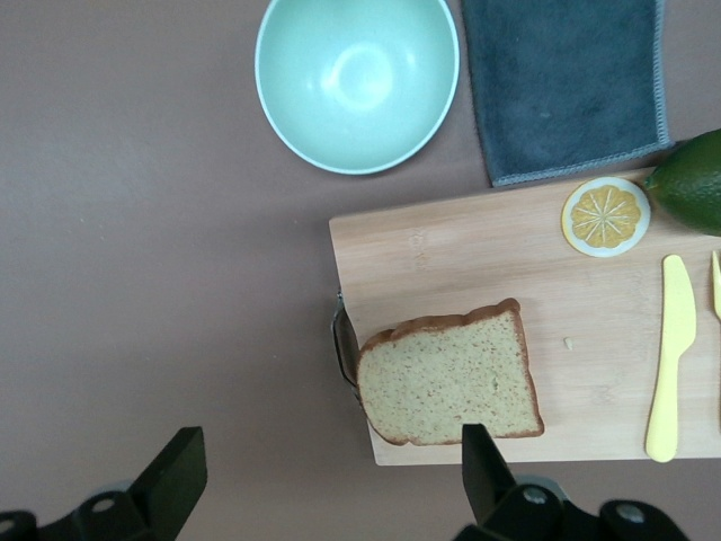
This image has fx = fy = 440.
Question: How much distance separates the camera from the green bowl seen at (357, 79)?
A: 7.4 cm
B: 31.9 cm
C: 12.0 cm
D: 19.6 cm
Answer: B

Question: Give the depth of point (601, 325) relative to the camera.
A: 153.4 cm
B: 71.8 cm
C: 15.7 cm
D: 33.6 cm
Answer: D

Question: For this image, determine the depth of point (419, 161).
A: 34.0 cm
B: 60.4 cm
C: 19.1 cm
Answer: A

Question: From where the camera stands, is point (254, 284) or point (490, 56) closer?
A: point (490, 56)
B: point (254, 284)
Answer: A

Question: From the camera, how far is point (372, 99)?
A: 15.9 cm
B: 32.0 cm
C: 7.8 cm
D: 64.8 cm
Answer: B

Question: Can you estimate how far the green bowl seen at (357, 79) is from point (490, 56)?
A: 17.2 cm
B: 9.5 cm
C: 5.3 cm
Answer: B

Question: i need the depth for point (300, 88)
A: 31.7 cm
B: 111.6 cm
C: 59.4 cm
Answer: A

